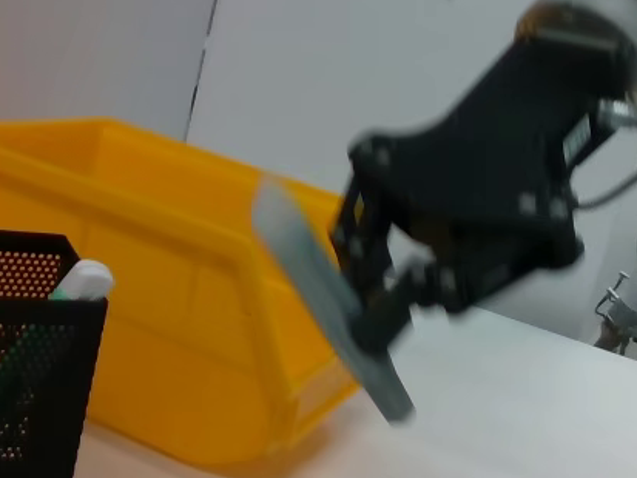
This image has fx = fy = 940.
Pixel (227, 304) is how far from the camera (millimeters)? 419 millimeters.
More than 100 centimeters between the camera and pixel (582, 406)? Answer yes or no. No.
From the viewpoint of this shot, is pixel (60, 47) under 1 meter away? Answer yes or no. Yes.
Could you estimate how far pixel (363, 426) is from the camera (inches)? 21.4 inches.
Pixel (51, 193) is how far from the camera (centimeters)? 44.7 centimeters.
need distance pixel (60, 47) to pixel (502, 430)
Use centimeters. 38.8 centimeters.
